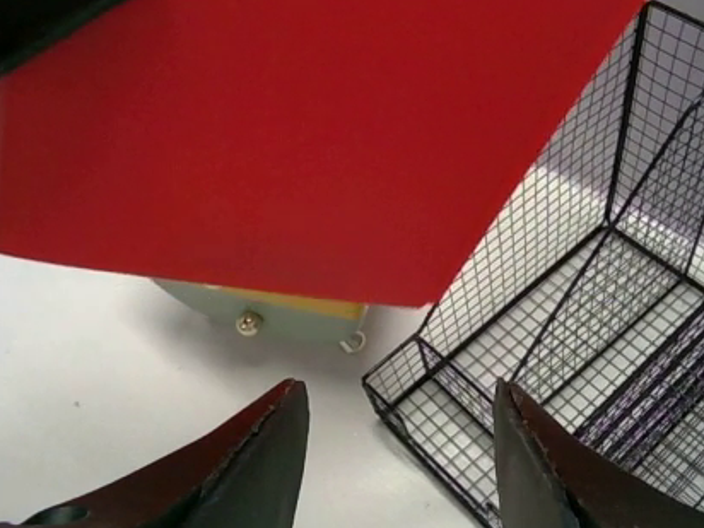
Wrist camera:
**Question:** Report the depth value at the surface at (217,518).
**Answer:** ~8.6 cm

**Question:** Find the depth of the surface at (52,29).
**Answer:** ~26.1 cm

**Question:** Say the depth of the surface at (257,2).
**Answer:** ~27.1 cm

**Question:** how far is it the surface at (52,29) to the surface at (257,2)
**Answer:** ~7.4 cm

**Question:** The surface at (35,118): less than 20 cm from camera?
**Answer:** no

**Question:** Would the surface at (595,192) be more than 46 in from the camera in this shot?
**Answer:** no

